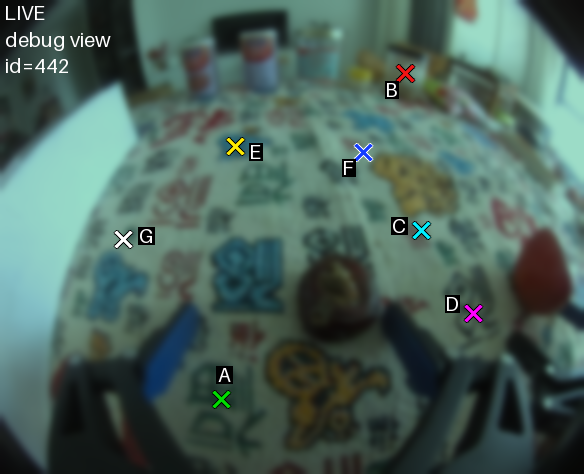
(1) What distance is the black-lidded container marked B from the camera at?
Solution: about 304 millimeters
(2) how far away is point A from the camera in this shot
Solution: about 85 millimeters
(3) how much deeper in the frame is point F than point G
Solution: about 62 millimeters
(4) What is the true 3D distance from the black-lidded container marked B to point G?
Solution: about 512 millimeters
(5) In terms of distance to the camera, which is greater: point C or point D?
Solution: point C
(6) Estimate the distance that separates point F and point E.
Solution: about 131 millimeters
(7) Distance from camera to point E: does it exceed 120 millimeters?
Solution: yes
